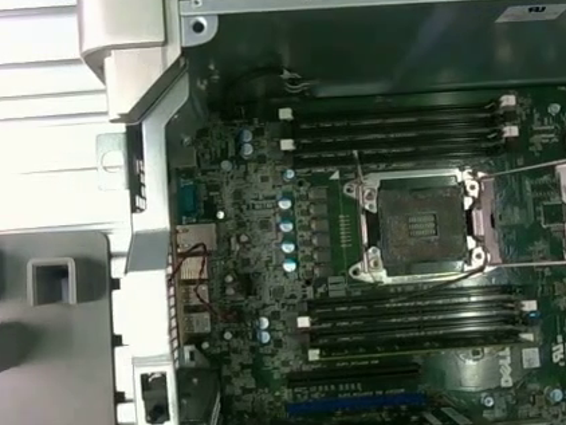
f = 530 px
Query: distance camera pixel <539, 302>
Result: 36.2 cm
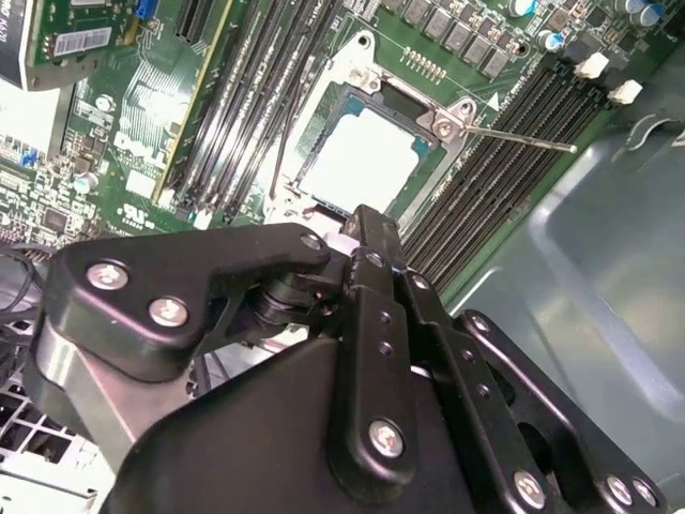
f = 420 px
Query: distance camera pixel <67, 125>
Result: 20.6 cm
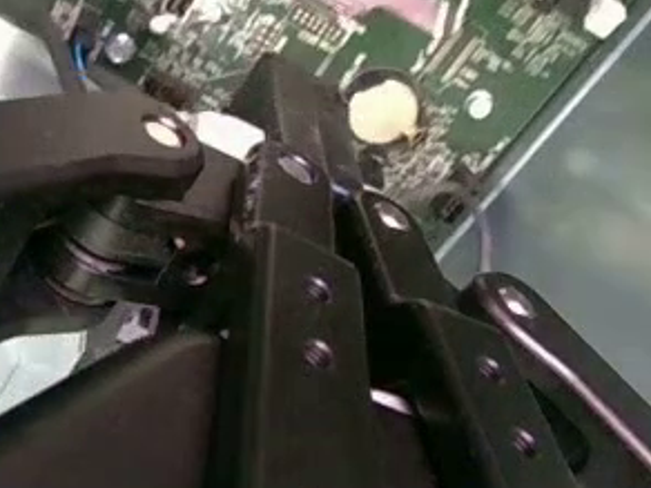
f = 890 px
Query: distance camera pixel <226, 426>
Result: 7.5 cm
